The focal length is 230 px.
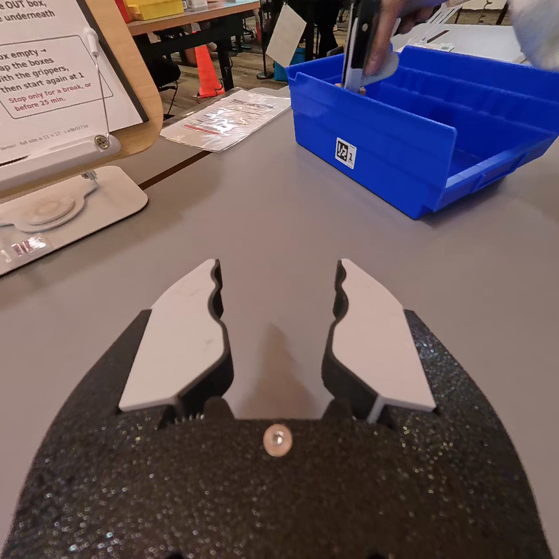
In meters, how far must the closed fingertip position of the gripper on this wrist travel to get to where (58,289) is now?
0.261

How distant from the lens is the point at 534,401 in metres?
0.165

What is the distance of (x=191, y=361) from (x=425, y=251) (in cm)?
26.5

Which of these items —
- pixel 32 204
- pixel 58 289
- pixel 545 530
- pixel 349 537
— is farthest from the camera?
pixel 32 204

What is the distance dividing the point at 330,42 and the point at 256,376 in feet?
13.474

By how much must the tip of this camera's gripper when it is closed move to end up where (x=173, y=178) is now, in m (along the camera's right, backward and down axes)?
(-0.169, -0.231, -0.150)

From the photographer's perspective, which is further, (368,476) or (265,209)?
(265,209)

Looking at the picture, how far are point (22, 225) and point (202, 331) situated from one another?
1.294 ft

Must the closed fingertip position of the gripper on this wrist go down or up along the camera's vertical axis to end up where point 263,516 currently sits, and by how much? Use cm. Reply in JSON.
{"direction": "down", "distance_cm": 5.1}

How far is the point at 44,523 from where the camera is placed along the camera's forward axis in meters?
0.041

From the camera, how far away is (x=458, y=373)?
0.067 m

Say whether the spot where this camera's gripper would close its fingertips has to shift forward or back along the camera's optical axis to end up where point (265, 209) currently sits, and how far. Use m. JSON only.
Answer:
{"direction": "forward", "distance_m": 0.170}

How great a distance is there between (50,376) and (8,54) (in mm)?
264

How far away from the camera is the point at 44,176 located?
0.213 m

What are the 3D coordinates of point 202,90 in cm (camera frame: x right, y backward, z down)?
(-90.3, -276.0, -222.9)

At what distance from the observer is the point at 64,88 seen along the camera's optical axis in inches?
8.23

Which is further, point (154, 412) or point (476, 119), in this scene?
point (476, 119)

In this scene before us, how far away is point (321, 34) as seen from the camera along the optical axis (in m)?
2.779

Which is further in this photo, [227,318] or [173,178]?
[173,178]

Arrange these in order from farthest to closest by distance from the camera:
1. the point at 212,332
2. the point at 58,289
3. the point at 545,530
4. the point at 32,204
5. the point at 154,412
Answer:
1. the point at 32,204
2. the point at 58,289
3. the point at 545,530
4. the point at 212,332
5. the point at 154,412

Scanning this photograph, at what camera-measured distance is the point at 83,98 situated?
0.710 ft

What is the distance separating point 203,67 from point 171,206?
3321 mm

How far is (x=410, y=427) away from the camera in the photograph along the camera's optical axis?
5.5 cm

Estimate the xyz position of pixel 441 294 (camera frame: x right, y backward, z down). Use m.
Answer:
(0.152, -0.221, 0.014)

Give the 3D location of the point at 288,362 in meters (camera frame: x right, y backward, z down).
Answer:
(0.007, -0.192, 0.068)

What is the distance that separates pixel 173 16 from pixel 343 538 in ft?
6.629

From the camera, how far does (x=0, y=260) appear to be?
0.903 ft
